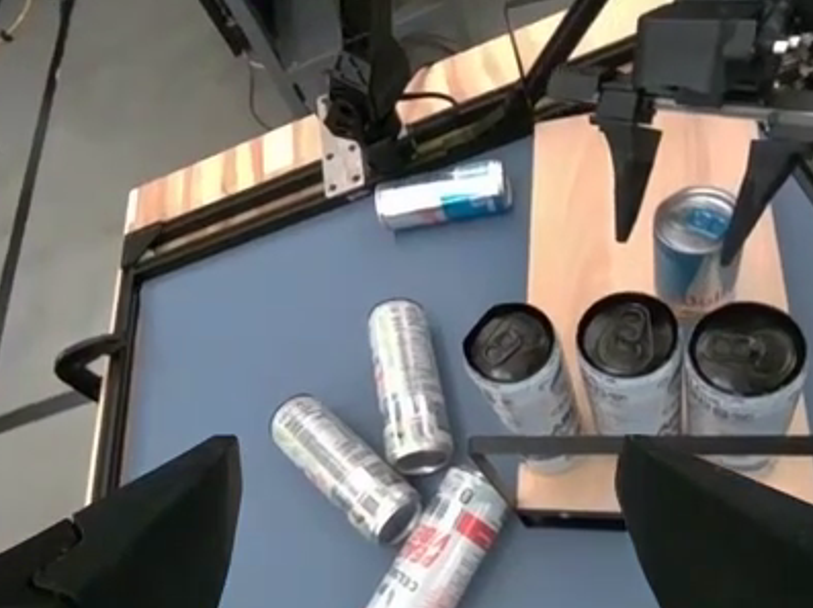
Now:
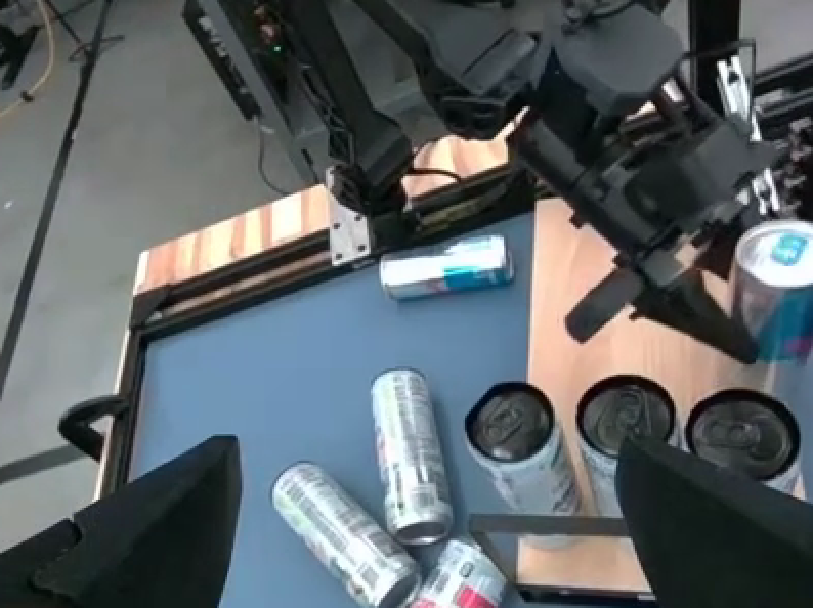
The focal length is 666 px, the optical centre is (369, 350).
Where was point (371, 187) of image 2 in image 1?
[373, 110]
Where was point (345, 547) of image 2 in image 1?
[345, 477]
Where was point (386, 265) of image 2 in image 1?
[381, 194]
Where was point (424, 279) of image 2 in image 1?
[421, 208]
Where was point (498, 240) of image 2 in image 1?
[496, 166]
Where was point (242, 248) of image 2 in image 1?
[234, 183]
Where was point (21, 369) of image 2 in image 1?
[18, 317]
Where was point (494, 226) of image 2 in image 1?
[492, 151]
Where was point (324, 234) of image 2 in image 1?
[317, 166]
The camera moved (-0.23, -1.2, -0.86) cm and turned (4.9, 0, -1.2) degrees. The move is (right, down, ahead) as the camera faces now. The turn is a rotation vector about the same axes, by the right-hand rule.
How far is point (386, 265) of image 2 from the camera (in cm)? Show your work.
In image 1: (381, 194)
Lens distortion: small
With the camera's turn undone = (381, 194) rotated by (-4.9, 0, 1.2) degrees = (383, 253)
Disparity in y = 253 - 265 = -12 px
Pixels from centre = 253 - 350 = -97 px
Depth = (focal length * move down - pixels from centre * move ahead) / disparity = (666 * (-1.2) - (-97) * (-0.86)) / (-12) = (-799.2 - 83.42) / (-12) = -882.62 / (-12) = 73.6 cm
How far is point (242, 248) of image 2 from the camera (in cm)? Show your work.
In image 1: (234, 183)
Lens distortion: small
With the camera's turn undone = (234, 183) rotated by (-4.9, 0, 1.2) degrees = (239, 240)
Disparity in y = 240 - 248 = -8 px, too small to triangulate
Estimated depth: about 92.0 cm
